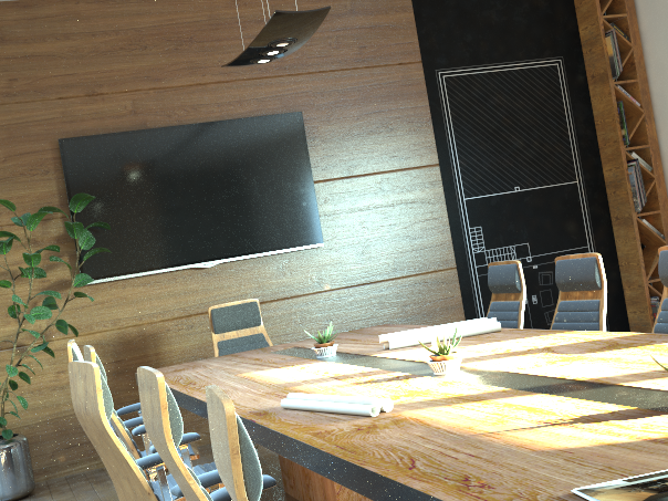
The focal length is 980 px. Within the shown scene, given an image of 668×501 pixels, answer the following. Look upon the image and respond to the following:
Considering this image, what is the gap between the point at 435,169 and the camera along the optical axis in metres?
8.76

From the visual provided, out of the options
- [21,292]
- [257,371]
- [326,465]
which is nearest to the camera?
[326,465]

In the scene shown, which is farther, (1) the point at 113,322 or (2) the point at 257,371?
(1) the point at 113,322

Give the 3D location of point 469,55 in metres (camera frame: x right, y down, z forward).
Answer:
(1.25, -1.80, 9.06)

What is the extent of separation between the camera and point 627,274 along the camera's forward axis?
918cm

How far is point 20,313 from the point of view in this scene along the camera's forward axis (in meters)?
7.49

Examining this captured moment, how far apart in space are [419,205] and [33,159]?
3.30 metres

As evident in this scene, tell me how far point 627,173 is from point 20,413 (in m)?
5.64

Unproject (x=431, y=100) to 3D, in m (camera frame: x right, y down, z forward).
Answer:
(0.89, -1.37, 8.90)

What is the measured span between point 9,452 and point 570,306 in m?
3.96

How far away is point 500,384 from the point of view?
11.6ft

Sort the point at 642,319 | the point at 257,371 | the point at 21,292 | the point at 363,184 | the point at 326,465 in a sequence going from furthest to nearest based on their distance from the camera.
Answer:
the point at 642,319, the point at 363,184, the point at 21,292, the point at 257,371, the point at 326,465

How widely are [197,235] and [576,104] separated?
3.96 meters

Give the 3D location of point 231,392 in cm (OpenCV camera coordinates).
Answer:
(-48, 66, 455)

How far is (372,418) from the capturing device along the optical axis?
3.25 m

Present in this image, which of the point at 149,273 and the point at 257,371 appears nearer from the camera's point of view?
the point at 257,371

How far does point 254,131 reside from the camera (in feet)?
26.7

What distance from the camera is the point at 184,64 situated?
8.04 m

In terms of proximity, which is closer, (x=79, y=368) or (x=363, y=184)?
(x=79, y=368)

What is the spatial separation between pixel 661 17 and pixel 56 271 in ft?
18.8

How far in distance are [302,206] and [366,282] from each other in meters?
0.88

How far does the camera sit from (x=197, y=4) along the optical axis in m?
8.11

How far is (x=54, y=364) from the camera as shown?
24.8ft
